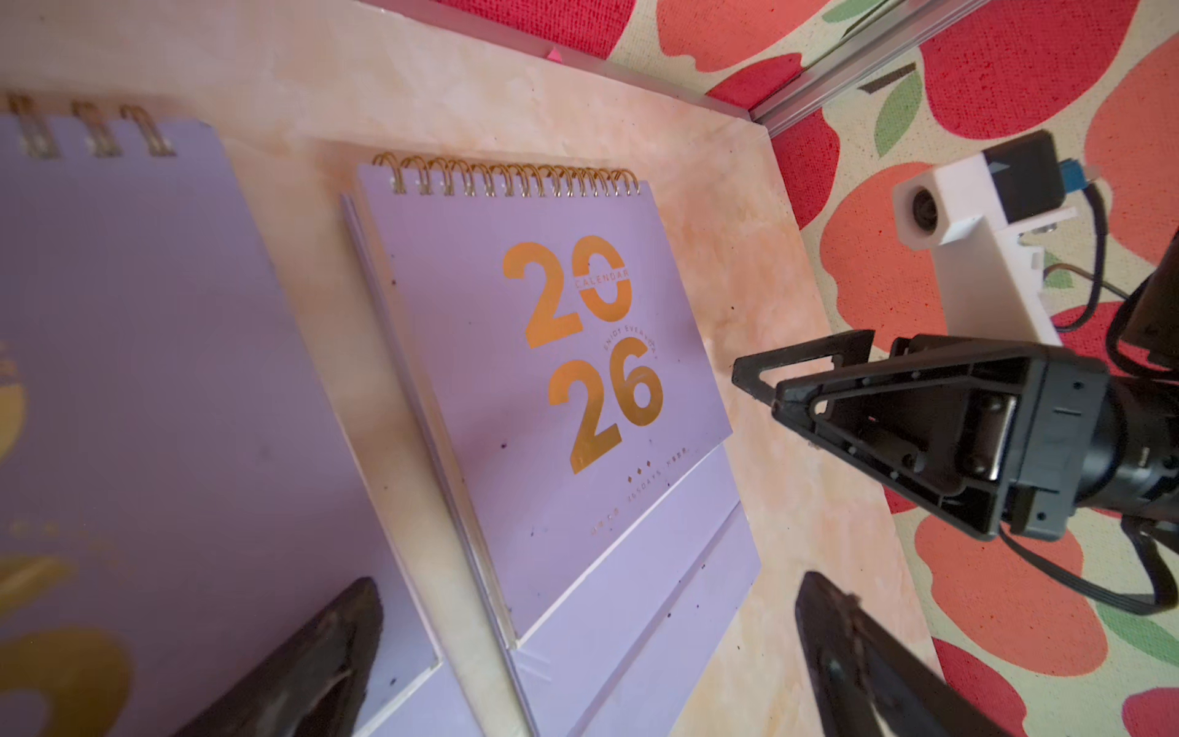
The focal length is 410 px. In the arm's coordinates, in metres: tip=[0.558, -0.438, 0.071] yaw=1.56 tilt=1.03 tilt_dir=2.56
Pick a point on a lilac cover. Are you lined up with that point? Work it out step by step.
Lilac cover: at (554, 515)
Spot straight below the gripper: (504, 578)
Offset right in the image: about 0.019 m
Offset up in the image: about 0.016 m
Image right, in the arm's axes = (cos(yaw), sin(yaw)) = (cos(1.56), sin(1.56)) = (0.011, 1.000)
Image up, in the arm's axes = (-sin(yaw), cos(yaw)) = (-1.000, 0.011)
Move = offset right * image right + offset up * image up = 0.019 * (0.011, 1.000) + 0.016 * (-1.000, 0.011) = (-0.016, 0.019) m
Target = tip + move = (0.558, -0.438) + (-0.016, 0.019) = (0.542, -0.419) m
Distance to move = sqrt((-0.016)^2 + 0.019^2) = 0.025 m
Lined up (within 0.02 m)? 0.025 >= 0.02, so no
